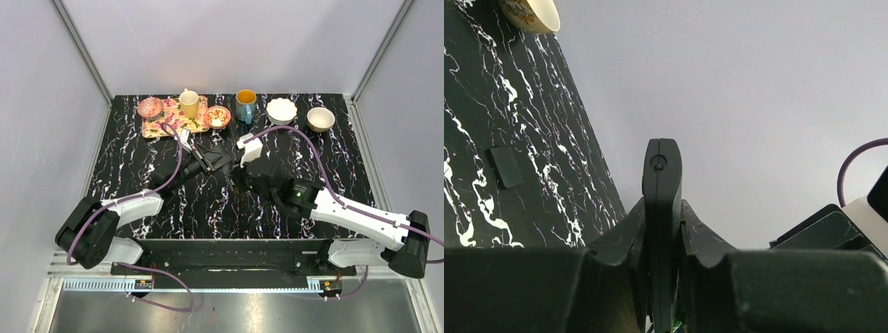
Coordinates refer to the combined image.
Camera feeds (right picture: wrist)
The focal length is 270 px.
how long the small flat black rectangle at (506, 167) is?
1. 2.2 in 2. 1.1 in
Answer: 1
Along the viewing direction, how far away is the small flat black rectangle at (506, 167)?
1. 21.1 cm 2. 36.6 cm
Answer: 2
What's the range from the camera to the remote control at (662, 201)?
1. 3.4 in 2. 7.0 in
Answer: 1
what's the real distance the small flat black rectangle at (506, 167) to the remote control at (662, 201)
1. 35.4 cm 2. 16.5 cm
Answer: 1
